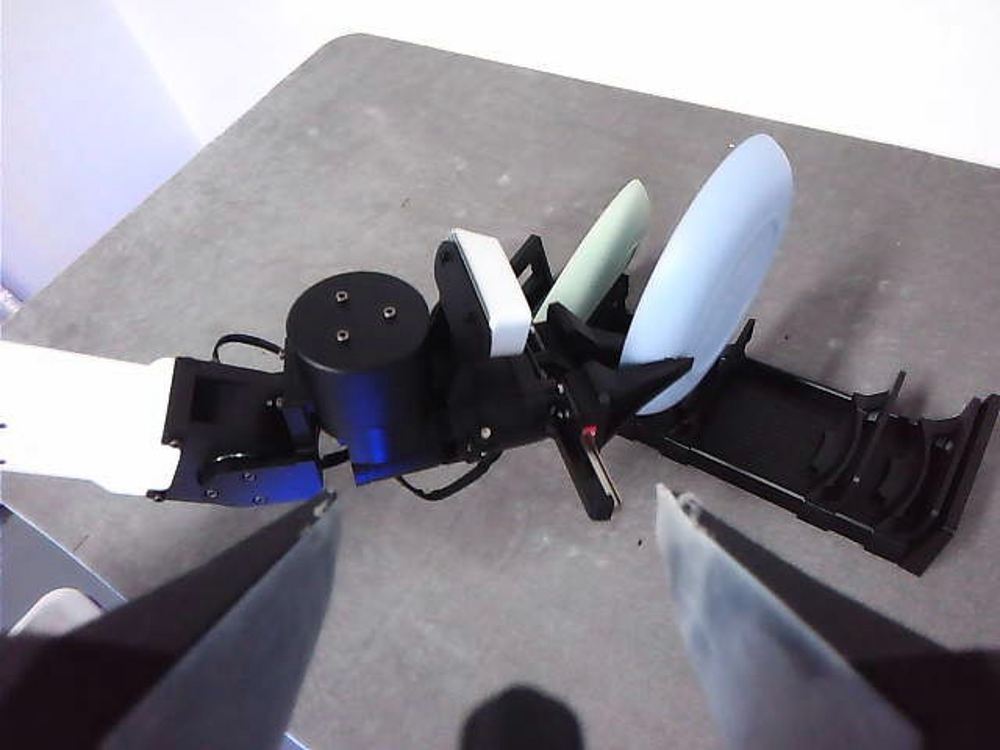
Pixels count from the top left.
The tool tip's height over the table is 0.423m.
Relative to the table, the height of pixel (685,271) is 0.269m.
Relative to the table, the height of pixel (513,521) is 0.000m.
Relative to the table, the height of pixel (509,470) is 0.000m.
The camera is 0.546m above the table.
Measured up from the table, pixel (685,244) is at 0.278m.
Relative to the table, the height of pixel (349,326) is 0.318m.
